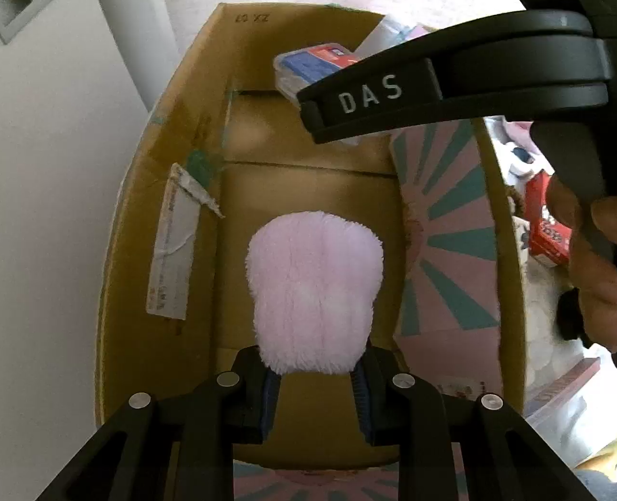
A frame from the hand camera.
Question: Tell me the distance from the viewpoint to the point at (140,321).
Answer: 10.8cm.

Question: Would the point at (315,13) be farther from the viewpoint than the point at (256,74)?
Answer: No.

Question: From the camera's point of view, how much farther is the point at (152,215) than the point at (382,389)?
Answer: 4.6cm.

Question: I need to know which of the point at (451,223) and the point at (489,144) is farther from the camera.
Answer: The point at (451,223).

